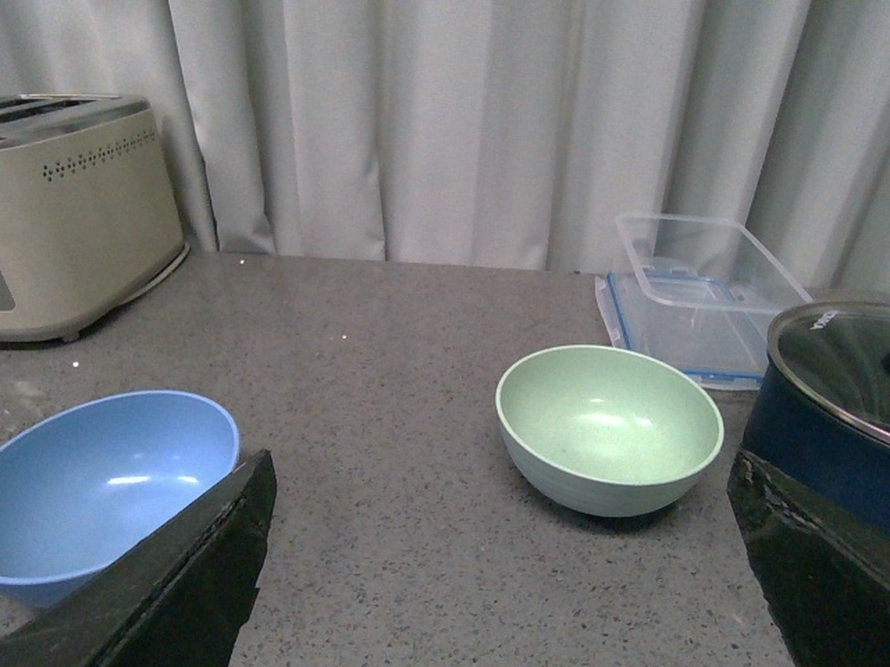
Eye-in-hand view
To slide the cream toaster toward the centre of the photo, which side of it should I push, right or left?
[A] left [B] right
A
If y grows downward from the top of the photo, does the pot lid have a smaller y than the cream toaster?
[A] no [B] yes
A
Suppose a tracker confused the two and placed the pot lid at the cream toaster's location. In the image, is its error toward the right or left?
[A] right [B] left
B
